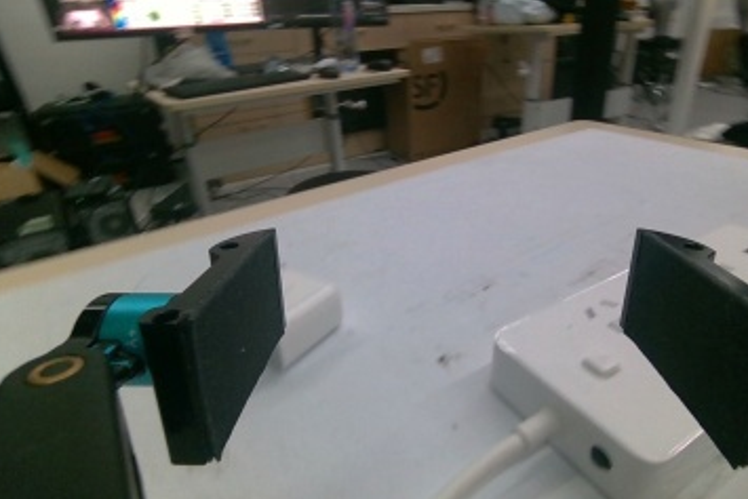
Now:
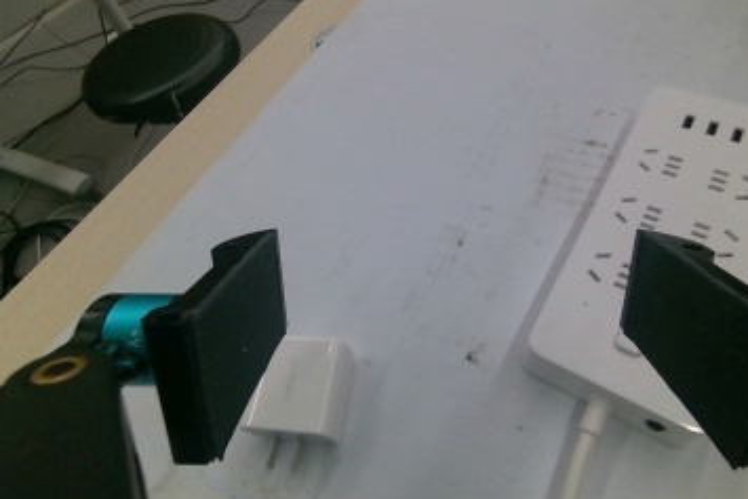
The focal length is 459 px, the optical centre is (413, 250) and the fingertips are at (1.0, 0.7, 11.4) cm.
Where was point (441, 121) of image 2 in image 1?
[518, 220]
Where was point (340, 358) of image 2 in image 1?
[324, 304]
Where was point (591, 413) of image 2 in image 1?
[532, 418]
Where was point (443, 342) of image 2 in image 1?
[426, 341]
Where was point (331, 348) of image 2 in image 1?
[322, 292]
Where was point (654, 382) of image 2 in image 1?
[617, 402]
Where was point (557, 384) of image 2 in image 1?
[512, 400]
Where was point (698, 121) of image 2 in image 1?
out of view
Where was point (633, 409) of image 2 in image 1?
[579, 426]
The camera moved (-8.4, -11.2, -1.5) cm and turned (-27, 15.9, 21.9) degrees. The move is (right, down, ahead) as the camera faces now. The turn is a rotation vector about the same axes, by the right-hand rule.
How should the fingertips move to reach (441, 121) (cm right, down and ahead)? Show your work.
Same point in image 1: (518, 220)
Lens distortion: small
With the camera's turn undone = (518, 220) rotated by (27, -15.9, -21.9) degrees = (328, -35)
Parallax in y = -35 - 121 = -156 px
Pixels from centre = -35 - 250 = -285 px
Depth = (focal length * move down - pixels from centre * move ahead) / parallax = (459 * (-11.2) - (-285) * (-1.5)) / (-156) = (-5140.8 - 427.5) / (-156) = -5568.3 / (-156) = 35.7 cm
Right of the camera = (x - centre x) * depth / focal length = (441 - 413) * 35.7 / 459 = 2.2 cm
Down from the camera = (y - centre y) * depth / focal length = (121 - 250) * 35.7 / 459 = -10.0 cm
Offset = (right, down, depth) - fingertips = (2.2, -10.0, 35.7) - (1.0, 0.7, 11.4) = (1.2, -10.7, 24.3) cm
Is that point where the fingertips would close? no
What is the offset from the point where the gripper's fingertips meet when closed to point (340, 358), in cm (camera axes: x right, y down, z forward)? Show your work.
Same point in image 1: (324, 304)
Lens distortion: small
With the camera's turn undone = (324, 304) rotated by (27, -15.9, -21.9) degrees = (161, 141)
Parallax in y = 141 - 358 = -217 px
Pixels from centre = 141 - 250 = -109 px
Depth = (focal length * move down - pixels from centre * move ahead) / parallax = (459 * (-11.2) - (-109) * (-1.5)) / (-217) = (-5140.8 - 163.5) / (-217) = -5304.3 / (-217) = 24.4 cm
Right of the camera = (x - centre x) * depth / focal length = (340 - 413) * 24.4 / 459 = -3.9 cm
Down from the camera = (y - centre y) * depth / focal length = (358 - 250) * 24.4 / 459 = 5.7 cm
Offset = (right, down, depth) - fingertips = (-3.9, 5.7, 24.4) - (1.0, 0.7, 11.4) = (-4.9, 5.0, 13.0) cm
Is that point where the fingertips would close? no
